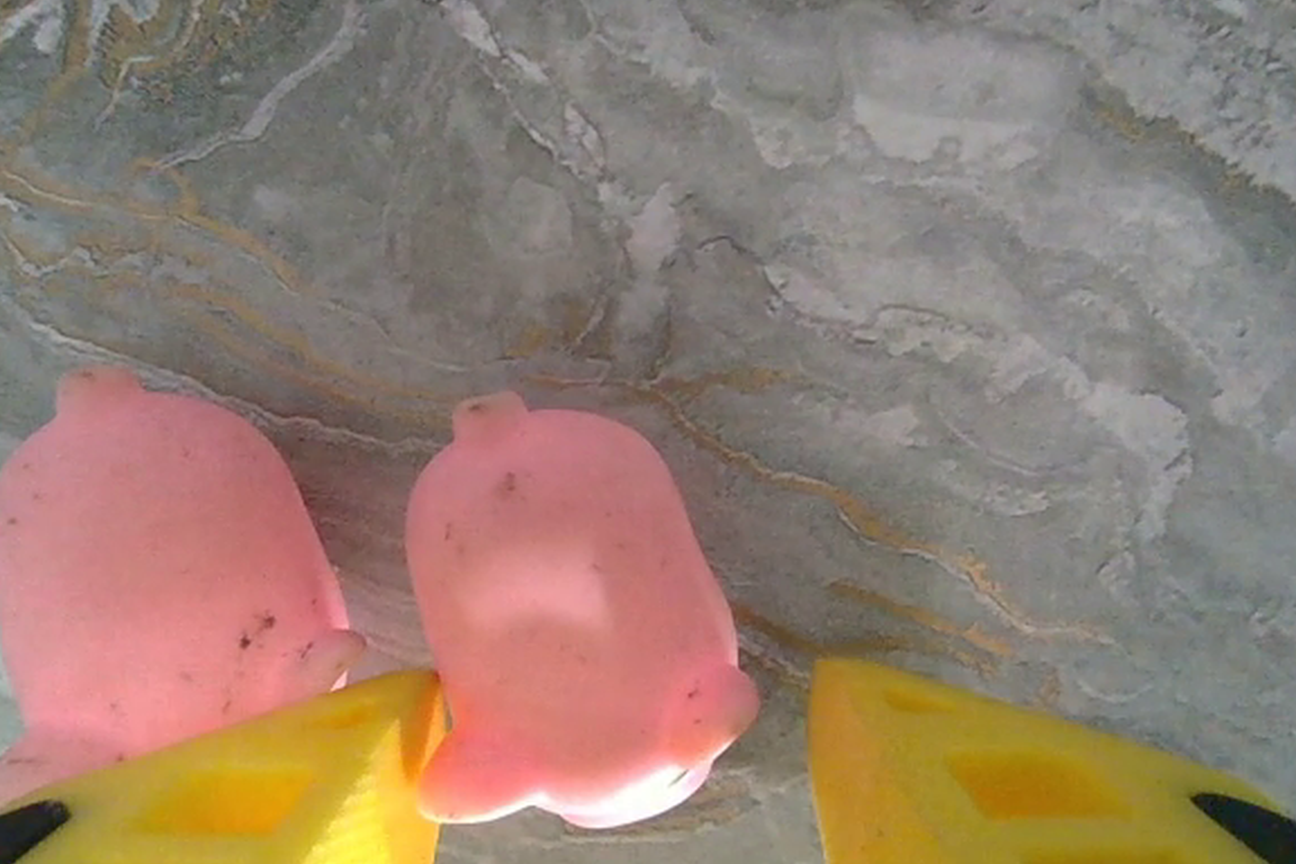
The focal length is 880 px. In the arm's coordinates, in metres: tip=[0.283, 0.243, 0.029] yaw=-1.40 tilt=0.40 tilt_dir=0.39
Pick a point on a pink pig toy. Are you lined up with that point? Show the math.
Pink pig toy: pixel (565, 588)
Where the gripper would land: (627, 707)
Offset right in the image ≈ -0.004 m
Offset up in the image ≈ 0.016 m
Image right, in the arm's axes = (cos(yaw), sin(yaw)) = (cos(-1.40), sin(-1.40)) = (0.170, -0.985)
Image up, in the arm's axes = (-sin(yaw), cos(yaw)) = (0.985, 0.170)
Move = offset right × image right + offset up × image up = -0.004 × (0.170, -0.985) + 0.016 × (0.985, 0.170) = (0.015, 0.007) m
Goal = tip + move = (0.283, 0.243) + (0.015, 0.007) = (0.298, 0.250) m
Distance to move = √(0.015² + 0.007²) = 0.017 m
Lined up (within 0.02 m)? 0.017 < 0.02, so yes
